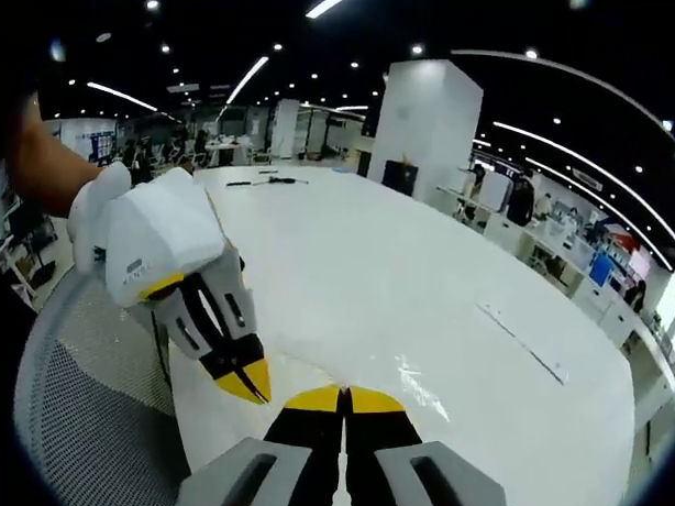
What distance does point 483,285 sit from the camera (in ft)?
1.766

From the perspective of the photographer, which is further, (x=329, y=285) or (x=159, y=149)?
(x=159, y=149)

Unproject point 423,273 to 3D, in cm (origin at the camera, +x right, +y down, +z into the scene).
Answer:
(20.8, 4.7, 53.5)

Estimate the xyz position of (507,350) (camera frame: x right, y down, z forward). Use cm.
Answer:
(32.6, 17.9, 33.1)

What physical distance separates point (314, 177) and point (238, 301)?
1.314 metres

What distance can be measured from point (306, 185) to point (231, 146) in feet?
12.750

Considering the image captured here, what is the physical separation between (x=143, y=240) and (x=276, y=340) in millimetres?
254

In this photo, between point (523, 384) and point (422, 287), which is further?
point (422, 287)

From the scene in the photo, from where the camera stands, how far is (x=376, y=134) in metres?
2.900

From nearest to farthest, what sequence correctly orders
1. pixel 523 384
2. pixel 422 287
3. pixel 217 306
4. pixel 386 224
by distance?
pixel 217 306, pixel 523 384, pixel 422 287, pixel 386 224

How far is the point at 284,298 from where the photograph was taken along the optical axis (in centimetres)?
37.2

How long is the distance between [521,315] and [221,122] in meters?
6.617

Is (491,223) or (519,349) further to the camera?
(491,223)

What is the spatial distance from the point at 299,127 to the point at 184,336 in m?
6.442

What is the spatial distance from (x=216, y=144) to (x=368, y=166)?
3213mm

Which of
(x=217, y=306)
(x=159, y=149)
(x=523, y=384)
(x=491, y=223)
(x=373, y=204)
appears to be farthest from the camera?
(x=159, y=149)

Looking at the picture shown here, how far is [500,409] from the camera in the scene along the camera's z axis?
218 millimetres

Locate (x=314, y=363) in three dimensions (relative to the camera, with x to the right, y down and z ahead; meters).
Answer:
(-0.029, 0.139, 0.271)

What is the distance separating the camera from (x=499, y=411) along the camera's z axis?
21.5cm

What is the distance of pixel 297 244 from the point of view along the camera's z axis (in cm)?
54.7

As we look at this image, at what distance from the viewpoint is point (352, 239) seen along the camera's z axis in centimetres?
62.9

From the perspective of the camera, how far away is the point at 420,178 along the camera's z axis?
8.063ft

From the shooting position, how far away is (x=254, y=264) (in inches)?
17.46
